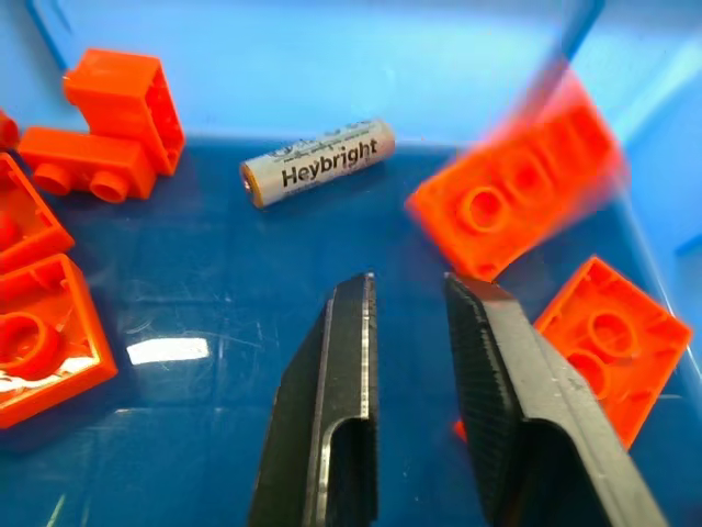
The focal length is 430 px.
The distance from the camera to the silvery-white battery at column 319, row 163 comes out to 14.6 centimeters.
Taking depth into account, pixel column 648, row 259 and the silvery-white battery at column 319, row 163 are 12.3 centimeters apart.
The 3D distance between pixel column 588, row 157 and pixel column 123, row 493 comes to 15.7 centimeters.
